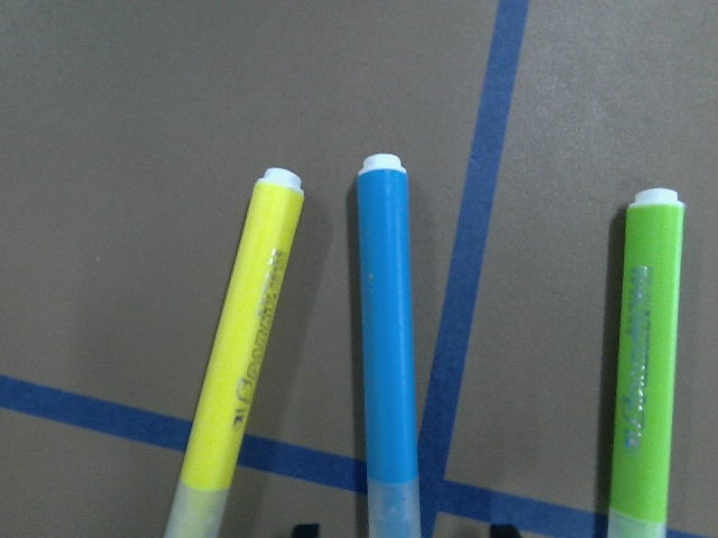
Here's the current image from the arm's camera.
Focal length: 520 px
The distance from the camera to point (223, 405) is 15.2cm.
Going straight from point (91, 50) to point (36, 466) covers 13.8cm.
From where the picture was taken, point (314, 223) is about 16.9cm away.
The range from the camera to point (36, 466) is 16.4cm.
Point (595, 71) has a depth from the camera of 17.1cm.
